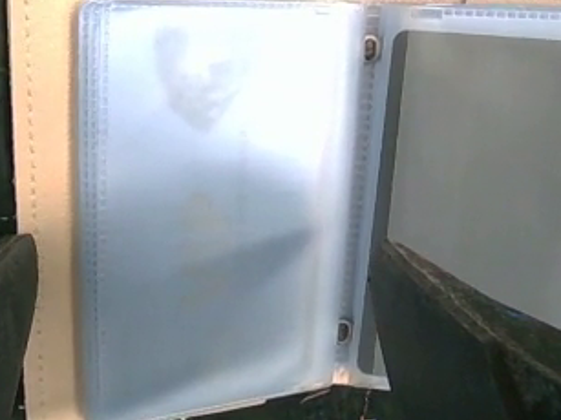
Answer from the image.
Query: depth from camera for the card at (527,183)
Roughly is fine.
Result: 16 centimetres
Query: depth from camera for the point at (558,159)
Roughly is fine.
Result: 16 centimetres
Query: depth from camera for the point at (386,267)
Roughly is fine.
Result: 14 centimetres
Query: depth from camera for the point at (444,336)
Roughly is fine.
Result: 11 centimetres
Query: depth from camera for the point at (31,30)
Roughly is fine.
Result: 13 centimetres
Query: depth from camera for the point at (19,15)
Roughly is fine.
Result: 13 centimetres
